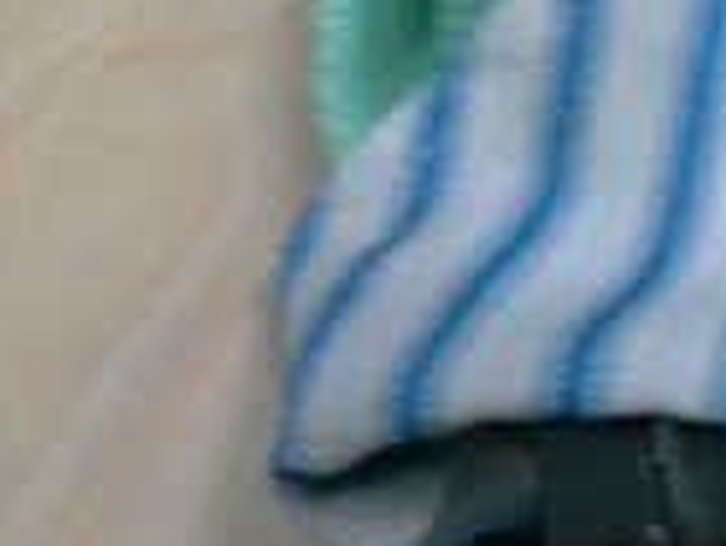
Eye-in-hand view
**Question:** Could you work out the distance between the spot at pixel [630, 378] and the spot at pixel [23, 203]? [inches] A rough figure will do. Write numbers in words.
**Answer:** three inches

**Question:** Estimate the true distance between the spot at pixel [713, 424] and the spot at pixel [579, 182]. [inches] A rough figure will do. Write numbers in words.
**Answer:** one inch

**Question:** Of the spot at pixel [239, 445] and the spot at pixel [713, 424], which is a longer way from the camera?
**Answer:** the spot at pixel [239, 445]

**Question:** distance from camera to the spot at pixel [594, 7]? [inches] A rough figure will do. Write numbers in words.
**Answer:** four inches

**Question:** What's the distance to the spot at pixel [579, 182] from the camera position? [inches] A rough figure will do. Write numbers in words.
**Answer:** four inches

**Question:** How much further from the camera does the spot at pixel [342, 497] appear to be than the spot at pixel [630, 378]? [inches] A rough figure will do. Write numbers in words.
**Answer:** one inch

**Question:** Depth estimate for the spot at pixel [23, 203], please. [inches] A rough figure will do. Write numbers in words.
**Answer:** six inches

